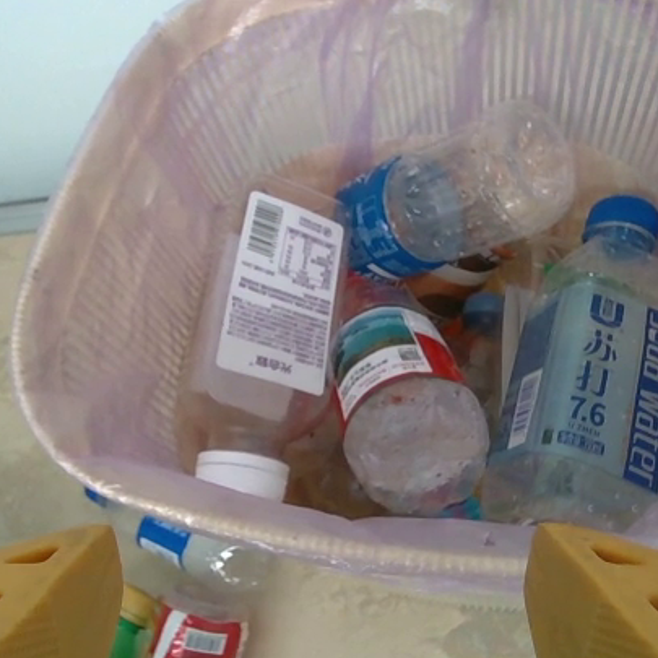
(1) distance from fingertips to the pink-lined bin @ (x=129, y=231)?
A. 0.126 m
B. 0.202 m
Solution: B. 0.202 m
